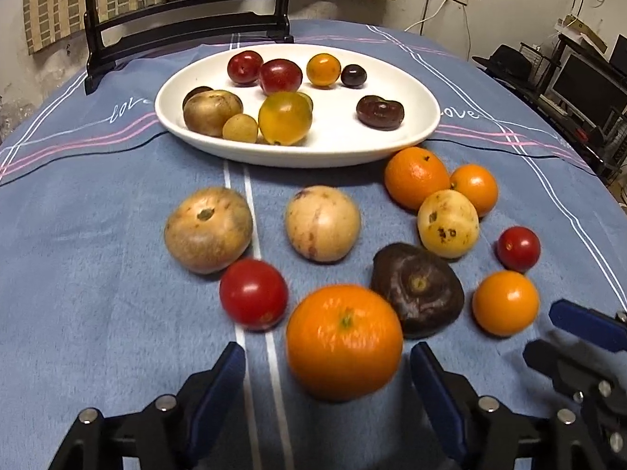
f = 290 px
Judging by eye, the small orange fruit at column 343, row 337 is 9 cm from the camera.
From the image, the width of the small orange fruit at column 343, row 337 is estimated at 4 cm.
Comparing how far the white plate at column 338, row 139 and the yellow-brown round fruit at column 209, row 231 are from the camera, the farther is the white plate.
